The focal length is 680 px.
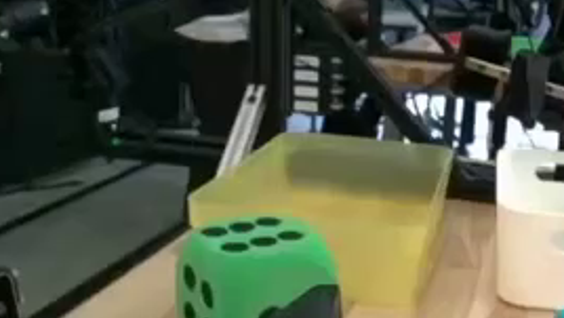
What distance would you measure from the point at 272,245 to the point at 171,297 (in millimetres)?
139

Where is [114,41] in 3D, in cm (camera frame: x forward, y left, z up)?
(89.1, 19.3, 13.9)

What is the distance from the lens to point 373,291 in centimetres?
50.8

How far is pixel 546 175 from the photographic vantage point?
65.5cm

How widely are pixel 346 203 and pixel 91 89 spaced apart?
367 mm

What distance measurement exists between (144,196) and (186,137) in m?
2.61

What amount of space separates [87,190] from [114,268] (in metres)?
3.08

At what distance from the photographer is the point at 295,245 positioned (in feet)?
1.40

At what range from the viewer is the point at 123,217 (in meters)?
3.18

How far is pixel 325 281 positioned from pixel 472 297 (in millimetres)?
152

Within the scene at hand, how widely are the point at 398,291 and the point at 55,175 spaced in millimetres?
3518

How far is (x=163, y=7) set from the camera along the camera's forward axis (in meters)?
0.91

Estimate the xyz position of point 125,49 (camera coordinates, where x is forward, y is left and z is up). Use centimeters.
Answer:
(90.3, 18.4, 13.1)

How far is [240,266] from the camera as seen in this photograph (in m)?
0.41

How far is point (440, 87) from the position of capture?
1.76 m

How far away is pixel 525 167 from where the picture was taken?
0.65m

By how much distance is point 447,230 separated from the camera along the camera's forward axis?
0.66 metres

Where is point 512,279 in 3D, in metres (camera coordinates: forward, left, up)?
(0.495, -0.174, -0.091)
